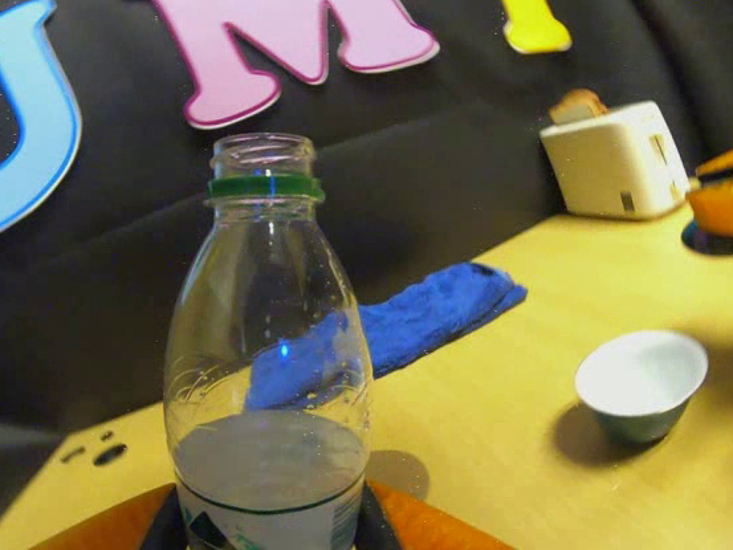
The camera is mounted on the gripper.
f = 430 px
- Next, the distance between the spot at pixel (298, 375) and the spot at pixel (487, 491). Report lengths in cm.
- 21.3 centimeters
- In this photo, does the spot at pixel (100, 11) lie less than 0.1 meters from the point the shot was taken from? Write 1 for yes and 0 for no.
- 0
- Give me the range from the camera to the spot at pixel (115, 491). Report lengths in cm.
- 32.5 centimeters
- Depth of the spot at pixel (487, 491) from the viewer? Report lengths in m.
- 0.232 meters
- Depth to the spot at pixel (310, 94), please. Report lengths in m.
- 0.445 meters
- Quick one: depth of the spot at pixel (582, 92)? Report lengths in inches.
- 24.1 inches
